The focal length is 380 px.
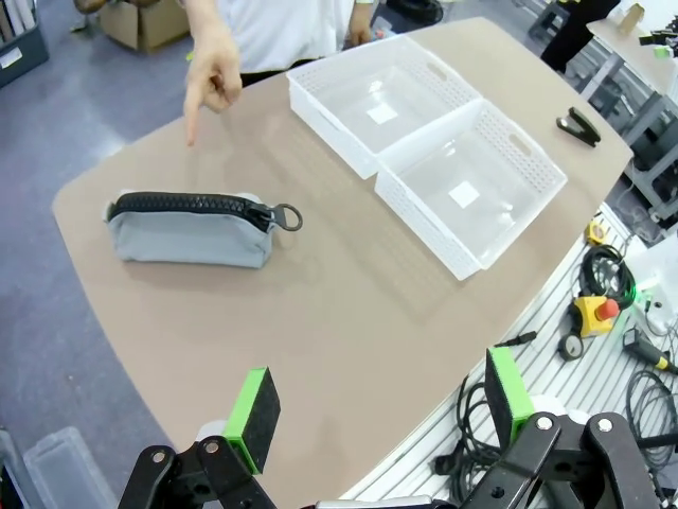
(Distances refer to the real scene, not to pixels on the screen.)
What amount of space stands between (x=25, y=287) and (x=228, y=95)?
57.47 inches

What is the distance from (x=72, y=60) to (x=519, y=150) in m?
2.633

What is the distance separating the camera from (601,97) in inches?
75.66

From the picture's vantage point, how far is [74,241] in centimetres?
46.7

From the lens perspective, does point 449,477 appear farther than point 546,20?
No

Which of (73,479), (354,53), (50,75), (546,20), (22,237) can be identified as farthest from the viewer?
(546,20)

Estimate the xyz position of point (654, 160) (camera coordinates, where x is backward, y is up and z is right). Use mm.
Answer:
(-1967, 699, 2179)

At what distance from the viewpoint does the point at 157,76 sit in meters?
1.815

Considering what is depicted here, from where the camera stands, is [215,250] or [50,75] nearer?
[215,250]

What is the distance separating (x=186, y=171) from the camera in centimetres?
54.5

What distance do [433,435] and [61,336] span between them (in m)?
1.406

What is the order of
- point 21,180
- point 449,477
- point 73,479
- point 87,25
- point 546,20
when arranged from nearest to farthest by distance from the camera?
point 449,477 → point 73,479 → point 21,180 → point 87,25 → point 546,20

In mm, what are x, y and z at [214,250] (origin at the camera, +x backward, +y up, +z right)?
(-479, 14, -163)

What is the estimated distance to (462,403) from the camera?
0.599m

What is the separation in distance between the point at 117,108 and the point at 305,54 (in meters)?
1.497

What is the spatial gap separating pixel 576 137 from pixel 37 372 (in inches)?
76.42

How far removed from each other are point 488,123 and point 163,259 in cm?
59.5

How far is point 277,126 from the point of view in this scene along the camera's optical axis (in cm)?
60.8

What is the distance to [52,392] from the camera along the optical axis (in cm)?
111.8

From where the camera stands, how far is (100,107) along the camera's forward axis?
1677 millimetres

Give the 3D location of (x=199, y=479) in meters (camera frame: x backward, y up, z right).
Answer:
(-0.088, -0.060, -0.039)

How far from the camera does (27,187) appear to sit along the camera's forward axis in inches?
56.03

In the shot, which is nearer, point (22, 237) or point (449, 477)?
point (449, 477)
